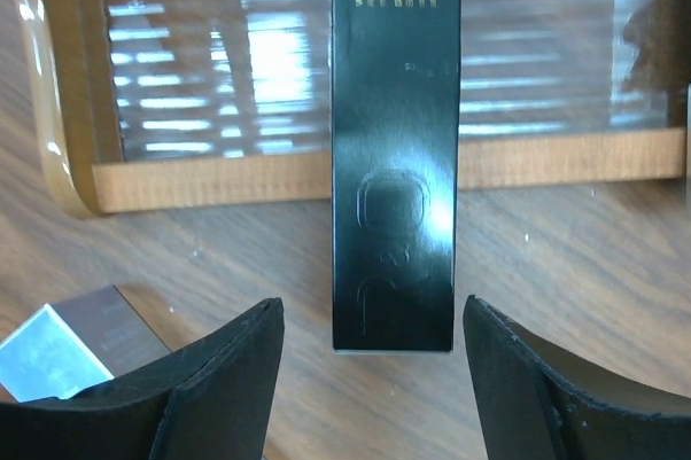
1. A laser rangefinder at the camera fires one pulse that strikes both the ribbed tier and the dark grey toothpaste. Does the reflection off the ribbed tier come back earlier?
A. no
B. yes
A
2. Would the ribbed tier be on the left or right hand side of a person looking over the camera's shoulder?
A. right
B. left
B
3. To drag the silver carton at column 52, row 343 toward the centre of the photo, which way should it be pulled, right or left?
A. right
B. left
A
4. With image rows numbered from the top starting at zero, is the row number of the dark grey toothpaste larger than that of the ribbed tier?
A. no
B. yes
B
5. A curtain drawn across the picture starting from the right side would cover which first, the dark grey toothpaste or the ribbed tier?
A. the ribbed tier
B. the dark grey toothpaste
B
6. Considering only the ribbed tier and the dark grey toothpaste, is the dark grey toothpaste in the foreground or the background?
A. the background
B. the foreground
B
